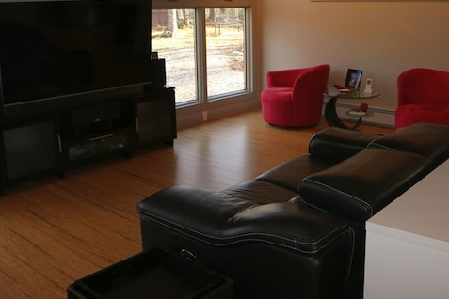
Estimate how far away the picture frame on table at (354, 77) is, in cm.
646.5
